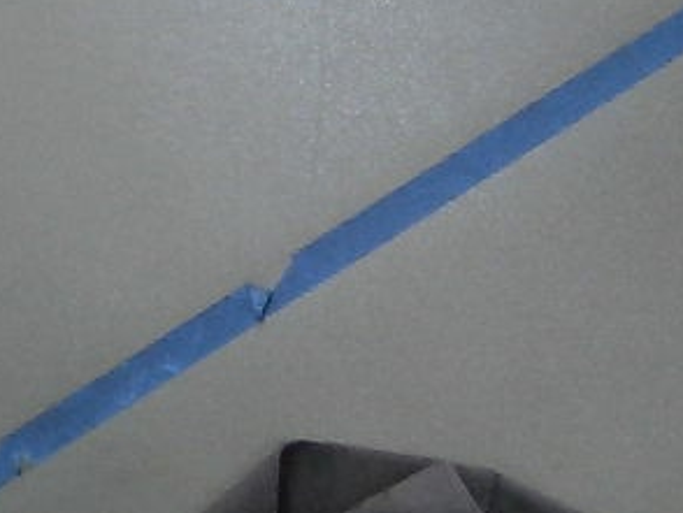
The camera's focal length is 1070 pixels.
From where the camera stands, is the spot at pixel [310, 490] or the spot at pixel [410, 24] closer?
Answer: the spot at pixel [310, 490]
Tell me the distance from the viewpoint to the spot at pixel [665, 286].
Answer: 238 mm
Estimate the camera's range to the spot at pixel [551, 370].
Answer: 234 mm
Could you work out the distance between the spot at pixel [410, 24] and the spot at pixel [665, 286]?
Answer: 91 mm
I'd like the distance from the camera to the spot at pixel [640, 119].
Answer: 254 mm
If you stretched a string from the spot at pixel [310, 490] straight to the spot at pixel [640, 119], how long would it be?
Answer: 115 mm
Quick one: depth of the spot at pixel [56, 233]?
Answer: 262 mm
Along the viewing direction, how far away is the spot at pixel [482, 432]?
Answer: 230 mm
